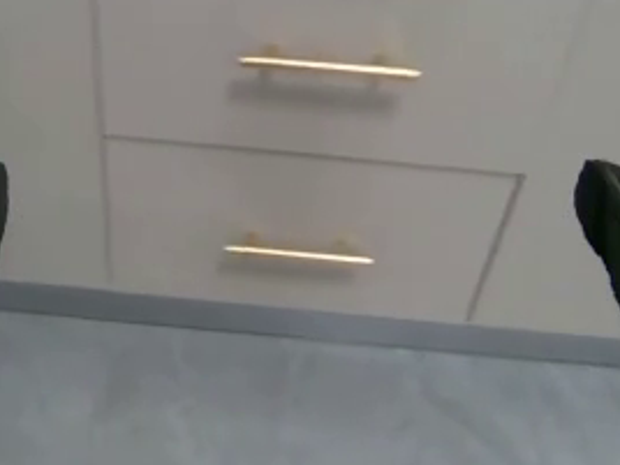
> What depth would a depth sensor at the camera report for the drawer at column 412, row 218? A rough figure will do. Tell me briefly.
It's 806 millimetres away.
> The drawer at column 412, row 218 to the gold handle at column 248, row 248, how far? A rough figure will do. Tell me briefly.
Best guess: 181 millimetres.
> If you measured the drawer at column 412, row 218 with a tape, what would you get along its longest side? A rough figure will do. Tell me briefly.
I make the drawer at column 412, row 218 about 415 millimetres.
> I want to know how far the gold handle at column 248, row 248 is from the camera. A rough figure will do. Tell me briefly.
Roughly 839 millimetres.
